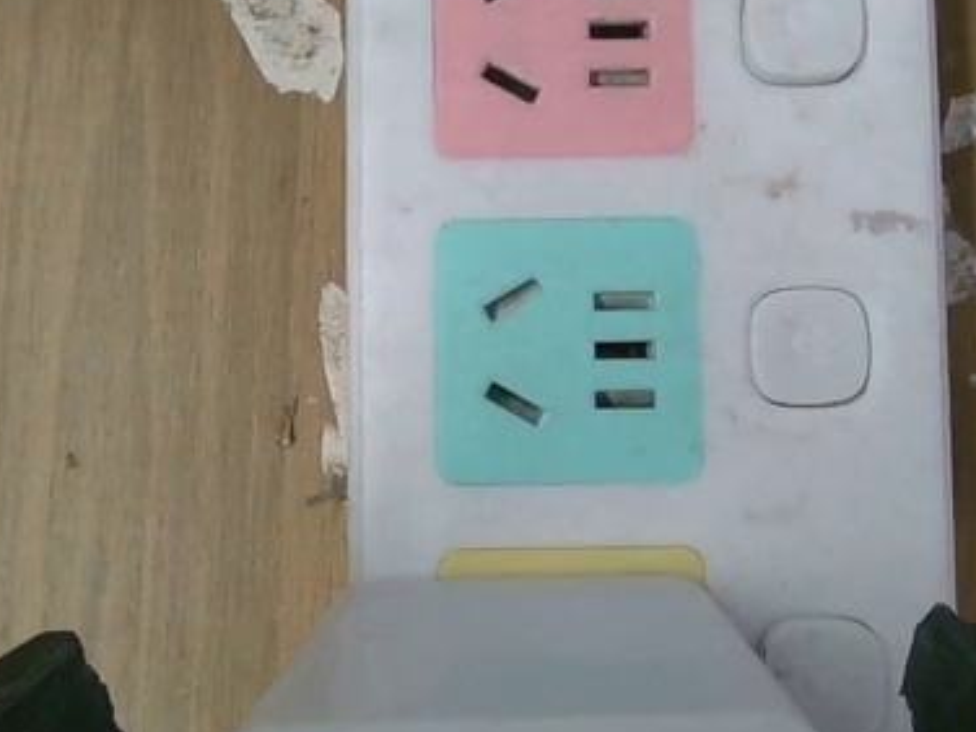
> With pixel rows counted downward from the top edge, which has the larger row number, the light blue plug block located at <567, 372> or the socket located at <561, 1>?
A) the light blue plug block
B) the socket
A) the light blue plug block
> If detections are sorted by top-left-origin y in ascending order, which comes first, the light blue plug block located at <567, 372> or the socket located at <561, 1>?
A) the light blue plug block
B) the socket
B) the socket
